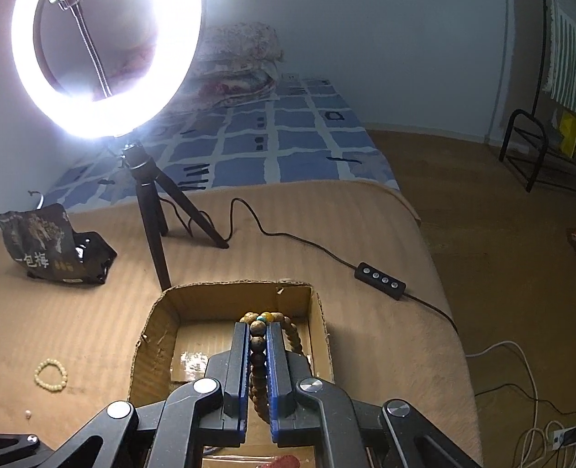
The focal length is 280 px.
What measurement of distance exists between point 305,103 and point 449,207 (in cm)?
68.5

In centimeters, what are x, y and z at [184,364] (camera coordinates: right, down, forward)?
(-10.9, 13.9, 26.4)

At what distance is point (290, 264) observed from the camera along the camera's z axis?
0.378m

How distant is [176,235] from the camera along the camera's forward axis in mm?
433

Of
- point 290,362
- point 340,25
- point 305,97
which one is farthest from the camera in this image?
point 340,25

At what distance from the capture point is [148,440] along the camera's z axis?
54 mm

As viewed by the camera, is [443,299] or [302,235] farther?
[302,235]

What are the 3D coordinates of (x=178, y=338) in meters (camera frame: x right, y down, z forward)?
(-0.124, 0.119, 0.286)

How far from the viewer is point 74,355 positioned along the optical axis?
10.48 inches

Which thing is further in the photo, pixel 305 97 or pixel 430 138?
pixel 430 138

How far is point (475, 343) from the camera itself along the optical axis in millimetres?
581

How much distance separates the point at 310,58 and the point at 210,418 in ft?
4.994

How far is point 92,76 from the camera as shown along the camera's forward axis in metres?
0.202

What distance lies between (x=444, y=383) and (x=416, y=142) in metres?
1.480

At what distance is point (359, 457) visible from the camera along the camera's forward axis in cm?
4.6

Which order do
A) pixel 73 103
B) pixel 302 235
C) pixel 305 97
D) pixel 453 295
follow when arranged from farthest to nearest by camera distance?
pixel 305 97, pixel 453 295, pixel 302 235, pixel 73 103

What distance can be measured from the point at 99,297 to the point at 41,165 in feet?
2.174

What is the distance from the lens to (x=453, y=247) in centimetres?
84.1

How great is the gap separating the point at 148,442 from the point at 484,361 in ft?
2.550

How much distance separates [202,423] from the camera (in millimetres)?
60

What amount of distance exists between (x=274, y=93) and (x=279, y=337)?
113.9 cm

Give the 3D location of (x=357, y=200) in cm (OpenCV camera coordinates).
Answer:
(12.2, -5.8, 47.7)

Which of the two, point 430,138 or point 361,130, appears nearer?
point 361,130
